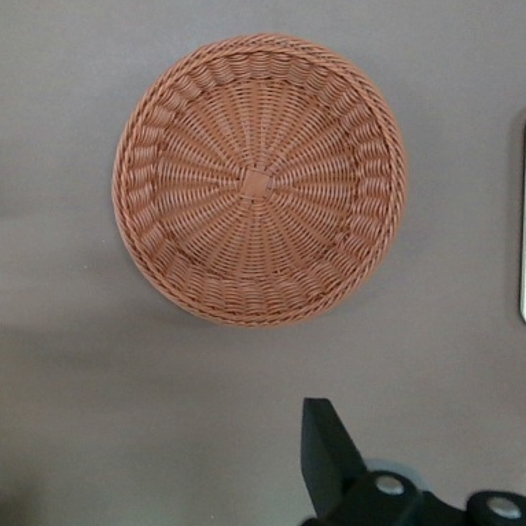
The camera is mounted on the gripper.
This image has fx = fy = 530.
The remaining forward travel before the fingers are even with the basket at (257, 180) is 423 mm.
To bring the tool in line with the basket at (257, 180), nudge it right.
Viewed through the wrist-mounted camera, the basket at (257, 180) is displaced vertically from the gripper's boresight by 42 mm up.
